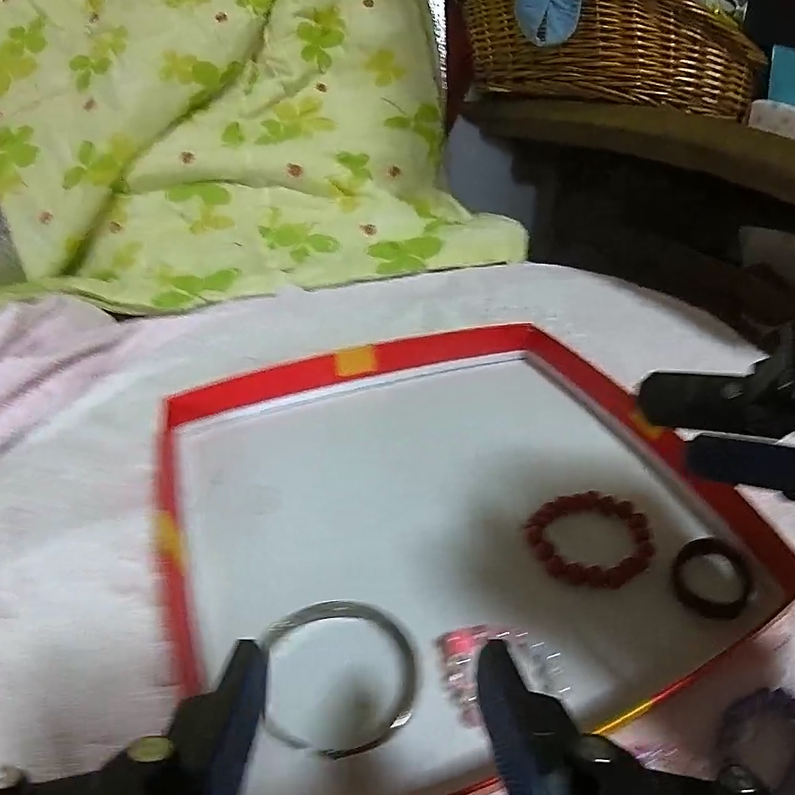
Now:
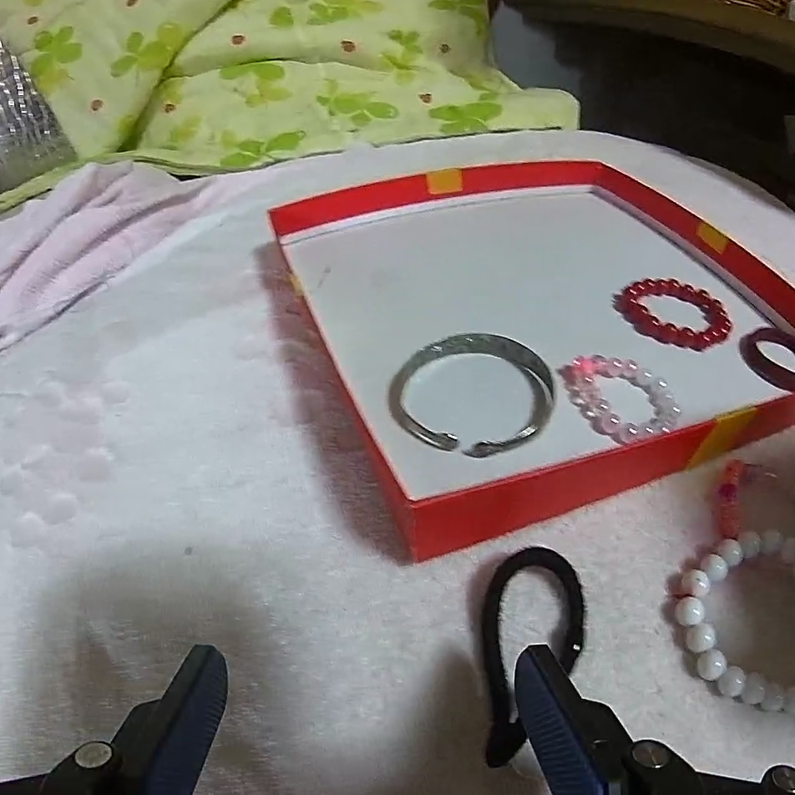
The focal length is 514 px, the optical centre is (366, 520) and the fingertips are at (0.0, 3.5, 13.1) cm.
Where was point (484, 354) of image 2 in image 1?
[355, 619]
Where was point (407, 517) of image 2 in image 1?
out of view
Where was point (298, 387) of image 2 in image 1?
[167, 639]
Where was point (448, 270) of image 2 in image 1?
[338, 490]
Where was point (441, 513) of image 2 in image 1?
out of view
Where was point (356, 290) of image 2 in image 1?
[242, 511]
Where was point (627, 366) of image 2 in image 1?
[515, 634]
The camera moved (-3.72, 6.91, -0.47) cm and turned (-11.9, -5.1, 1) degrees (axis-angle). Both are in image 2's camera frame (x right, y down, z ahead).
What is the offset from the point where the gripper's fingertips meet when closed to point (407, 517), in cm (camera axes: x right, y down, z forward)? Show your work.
Same point in image 1: out of view, so can't triangulate
Estimated depth ≈ 14.4 cm
Right of the camera = (x - centre x) × depth / focal length = (407 - 366) × 14.4 / 514 = 1.1 cm
Down from the camera = (y - centre y) × depth / focal length = (517 - 520) × 14.4 / 514 = -0.1 cm
From the fingertips = (right, down, depth) - fingertips = (1.1, -0.1, 14.4) - (0.0, 3.5, 13.1) = (1.1, -3.6, 1.3) cm
Would the fingertips close on that exact spot? no
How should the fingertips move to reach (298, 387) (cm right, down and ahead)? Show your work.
Same point in image 1: (167, 639)
Lens distortion: too large to triangulate
Estimated depth ≈ 22.7 cm
Right of the camera ≈ -3.1 cm
Down from the camera ≈ -6.1 cm
From the fingertips = (right, down, depth) - fingertips = (-3.1, -6.1, 22.7) - (0.0, 3.5, 13.1) = (-3.1, -9.6, 9.6) cm
Would the fingertips close on that exact spot? no
